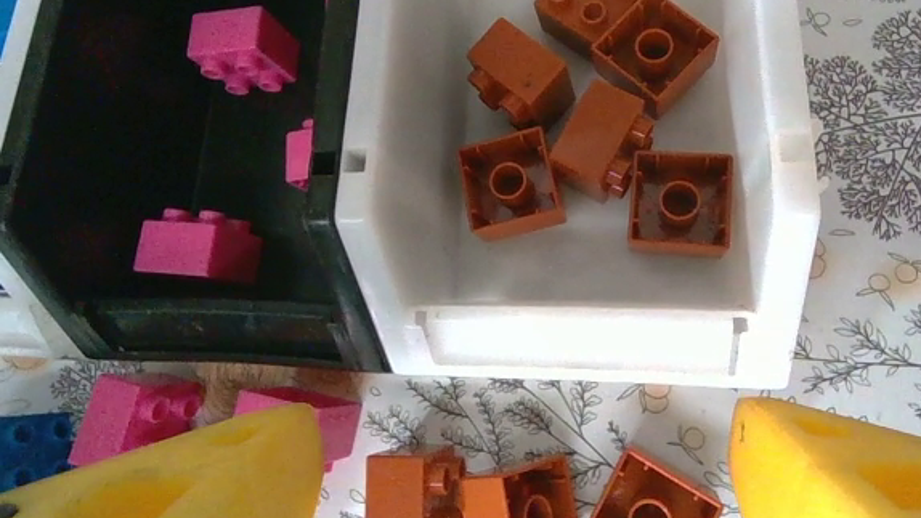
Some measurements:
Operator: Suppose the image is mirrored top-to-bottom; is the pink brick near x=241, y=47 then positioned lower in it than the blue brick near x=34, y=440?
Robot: yes
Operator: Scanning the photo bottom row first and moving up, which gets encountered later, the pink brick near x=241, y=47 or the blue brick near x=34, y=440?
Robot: the pink brick
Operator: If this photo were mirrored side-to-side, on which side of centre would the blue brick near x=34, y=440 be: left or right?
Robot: right
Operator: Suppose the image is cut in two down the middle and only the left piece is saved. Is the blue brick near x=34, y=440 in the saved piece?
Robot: yes
